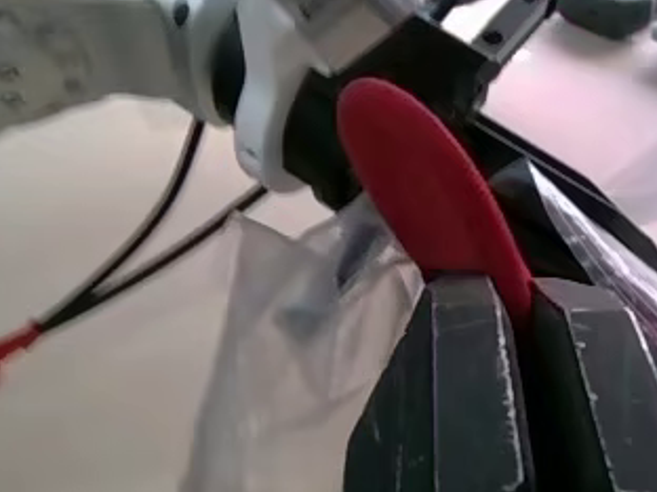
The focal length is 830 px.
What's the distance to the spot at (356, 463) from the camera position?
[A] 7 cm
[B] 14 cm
A
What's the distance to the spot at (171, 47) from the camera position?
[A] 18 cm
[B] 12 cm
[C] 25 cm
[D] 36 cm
C
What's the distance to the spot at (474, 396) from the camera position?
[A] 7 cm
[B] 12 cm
A
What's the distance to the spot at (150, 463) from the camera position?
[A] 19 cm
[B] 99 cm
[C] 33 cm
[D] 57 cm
C
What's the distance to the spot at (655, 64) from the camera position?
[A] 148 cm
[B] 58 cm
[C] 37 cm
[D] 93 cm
B
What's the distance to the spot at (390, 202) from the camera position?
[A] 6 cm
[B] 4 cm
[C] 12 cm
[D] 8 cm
C
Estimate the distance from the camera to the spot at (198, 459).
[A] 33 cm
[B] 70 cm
A
